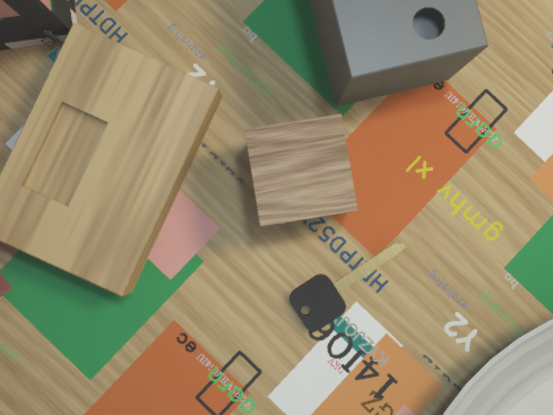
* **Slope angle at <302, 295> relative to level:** 1 deg
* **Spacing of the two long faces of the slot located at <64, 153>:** 2cm
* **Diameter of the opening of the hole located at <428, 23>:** 1cm
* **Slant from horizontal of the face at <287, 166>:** 0 deg
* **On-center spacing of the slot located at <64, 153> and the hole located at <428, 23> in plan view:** 14cm
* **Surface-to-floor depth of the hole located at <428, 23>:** 1cm
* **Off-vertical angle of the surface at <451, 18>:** 90 deg
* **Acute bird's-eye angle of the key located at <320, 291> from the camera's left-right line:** 33 deg
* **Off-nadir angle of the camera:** 2 deg
